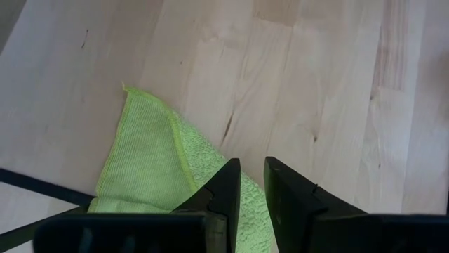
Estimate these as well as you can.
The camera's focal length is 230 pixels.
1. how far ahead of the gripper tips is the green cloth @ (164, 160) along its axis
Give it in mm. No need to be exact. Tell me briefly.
93 mm along the approach axis.
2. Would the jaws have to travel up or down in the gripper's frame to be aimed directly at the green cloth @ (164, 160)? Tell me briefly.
Move the gripper down.
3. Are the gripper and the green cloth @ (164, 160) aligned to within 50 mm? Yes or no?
No
